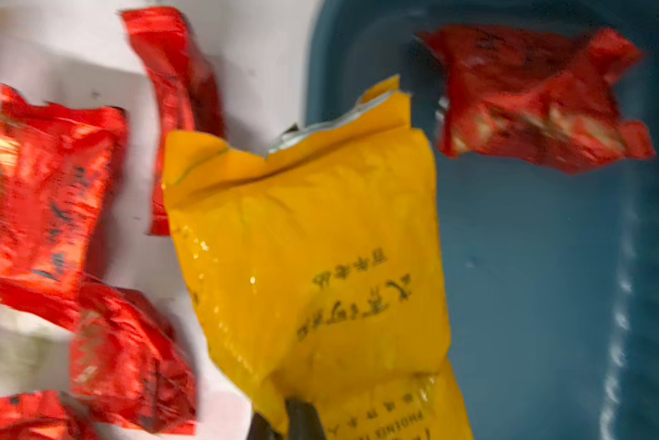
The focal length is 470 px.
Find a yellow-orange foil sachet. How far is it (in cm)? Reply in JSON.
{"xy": [312, 261], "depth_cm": 8.5}
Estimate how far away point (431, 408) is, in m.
0.10
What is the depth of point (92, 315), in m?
0.18
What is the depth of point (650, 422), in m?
0.20
